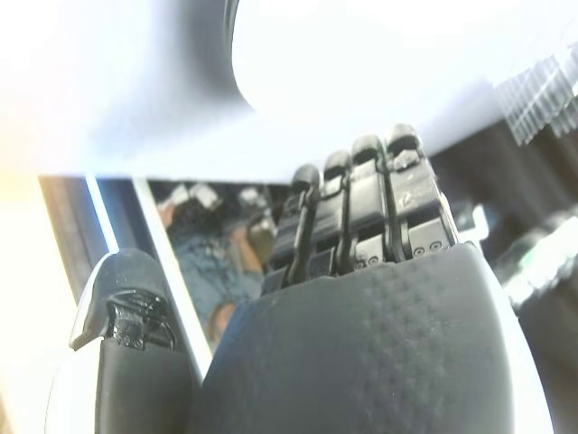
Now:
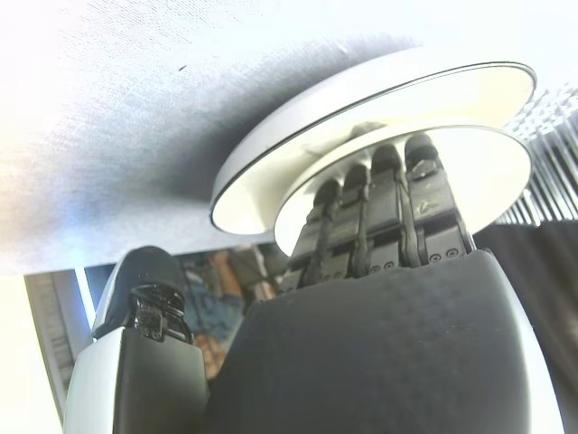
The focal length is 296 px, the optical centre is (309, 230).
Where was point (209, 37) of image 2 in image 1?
out of view
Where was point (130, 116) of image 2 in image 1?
out of view
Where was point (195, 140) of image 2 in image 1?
out of view
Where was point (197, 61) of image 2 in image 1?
out of view
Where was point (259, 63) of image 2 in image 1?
out of view
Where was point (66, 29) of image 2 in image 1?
out of view
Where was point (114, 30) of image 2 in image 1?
out of view
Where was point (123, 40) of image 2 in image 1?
out of view
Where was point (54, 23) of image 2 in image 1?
out of view
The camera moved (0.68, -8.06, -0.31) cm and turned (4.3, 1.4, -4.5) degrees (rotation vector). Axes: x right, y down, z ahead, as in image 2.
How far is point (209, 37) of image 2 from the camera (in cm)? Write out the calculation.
Match in image 1: out of view, so can't triangulate
Estimated depth ≈ 8.6 cm
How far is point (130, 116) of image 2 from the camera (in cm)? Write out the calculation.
Match in image 1: out of view, so can't triangulate
Estimated depth ≈ 10.4 cm
